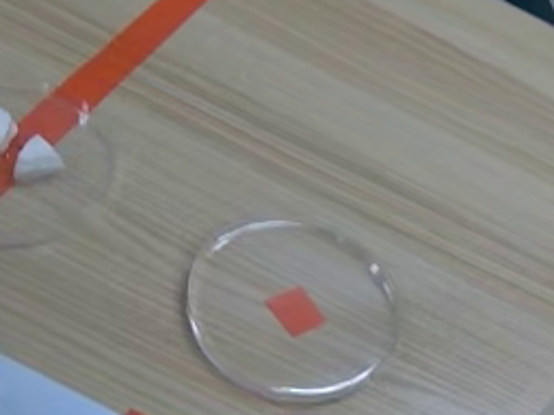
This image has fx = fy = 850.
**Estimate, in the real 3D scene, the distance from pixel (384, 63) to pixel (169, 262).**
19.3 centimeters

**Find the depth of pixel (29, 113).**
41.1 centimeters

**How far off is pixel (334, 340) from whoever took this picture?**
36.1 centimeters

